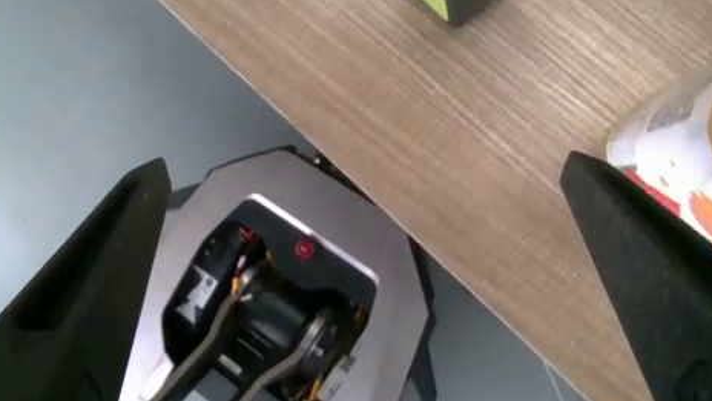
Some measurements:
How far back from the lens is the spot at (111, 318)?
Options: 8.5 centimetres | 4.8 centimetres
8.5 centimetres
How far is the spot at (683, 206) from me, looking through this camera?
Options: 7.8 centimetres | 16.1 centimetres | 3.8 centimetres
16.1 centimetres
Of the spot at (680, 146) and the spot at (224, 120), which has the smaller depth?
Options: the spot at (224, 120) | the spot at (680, 146)
the spot at (680, 146)
Estimate the camera's range to the spot at (594, 303).
Options: 24.4 centimetres | 11.8 centimetres | 50.5 centimetres
24.4 centimetres
Which is further into the scene, the spot at (355, 222) or the spot at (620, 252)?
Options: the spot at (620, 252) | the spot at (355, 222)
the spot at (355, 222)
Find the real distance, not the image one, between the spot at (224, 120) and the spot at (680, 146).
Options: 32.7 centimetres | 172.1 centimetres | 56.8 centimetres | 98.9 centimetres
98.9 centimetres
I'm wondering how far the spot at (355, 222) is from the spot at (111, 318).
Options: 141.3 centimetres | 67.2 centimetres
67.2 centimetres
